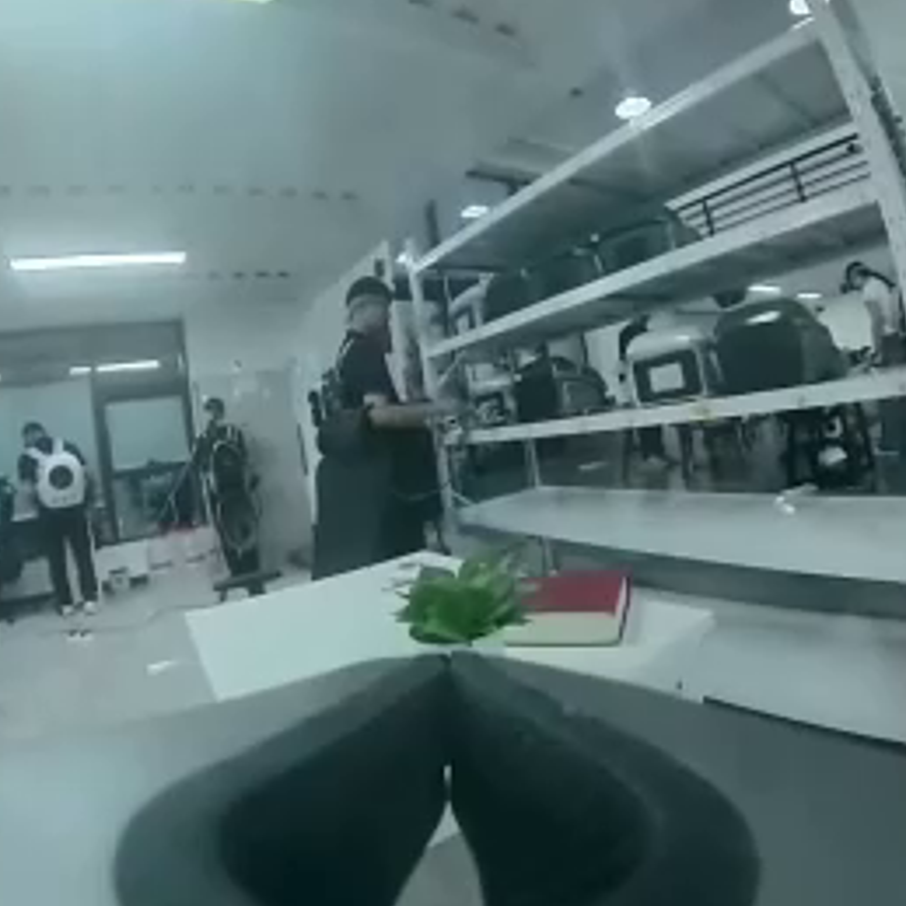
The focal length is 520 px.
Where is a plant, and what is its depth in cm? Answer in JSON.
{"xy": [463, 606], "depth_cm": 49.2}
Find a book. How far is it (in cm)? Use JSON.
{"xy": [578, 606], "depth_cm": 66.1}
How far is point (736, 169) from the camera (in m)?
1.742
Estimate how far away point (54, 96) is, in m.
1.940
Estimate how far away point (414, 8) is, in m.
1.942
